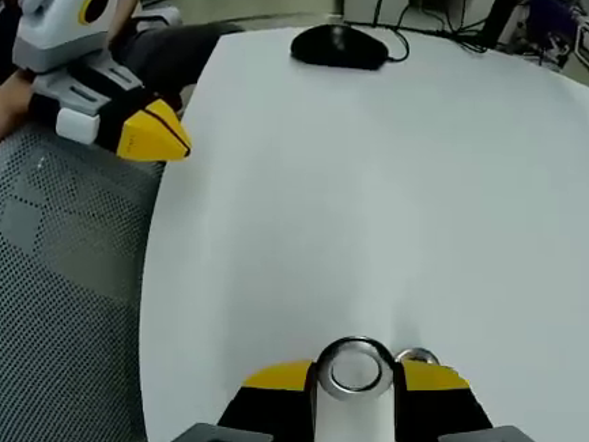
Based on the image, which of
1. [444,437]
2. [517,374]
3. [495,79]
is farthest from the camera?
[495,79]

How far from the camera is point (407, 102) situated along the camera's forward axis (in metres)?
0.270

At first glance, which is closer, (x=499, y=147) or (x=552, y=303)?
(x=552, y=303)

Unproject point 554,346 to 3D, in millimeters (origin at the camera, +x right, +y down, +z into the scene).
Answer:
(222, 110, 155)

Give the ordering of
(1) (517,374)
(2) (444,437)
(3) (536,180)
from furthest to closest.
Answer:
(3) (536,180) → (1) (517,374) → (2) (444,437)

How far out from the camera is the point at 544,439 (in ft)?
0.393

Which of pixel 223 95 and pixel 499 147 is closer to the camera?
pixel 499 147

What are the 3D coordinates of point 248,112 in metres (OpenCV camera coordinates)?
(-0.051, -0.112, 0.280)

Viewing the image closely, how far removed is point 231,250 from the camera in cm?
22.1

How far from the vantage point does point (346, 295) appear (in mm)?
199

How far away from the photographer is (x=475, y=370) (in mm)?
163

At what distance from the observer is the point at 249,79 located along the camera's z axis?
30.4cm

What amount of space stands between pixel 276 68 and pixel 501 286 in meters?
0.326

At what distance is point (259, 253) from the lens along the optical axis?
0.218 metres

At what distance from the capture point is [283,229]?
224 millimetres

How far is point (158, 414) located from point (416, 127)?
34.8cm

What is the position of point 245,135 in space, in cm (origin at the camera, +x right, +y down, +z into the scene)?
(-4.9, -8.2, 26.7)

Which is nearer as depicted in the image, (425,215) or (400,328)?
(400,328)

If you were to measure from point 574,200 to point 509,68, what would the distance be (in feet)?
0.762

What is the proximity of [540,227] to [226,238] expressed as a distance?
28.8 centimetres

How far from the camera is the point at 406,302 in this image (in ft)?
0.629

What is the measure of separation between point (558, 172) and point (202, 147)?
15.42 inches

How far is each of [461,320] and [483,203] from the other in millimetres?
109
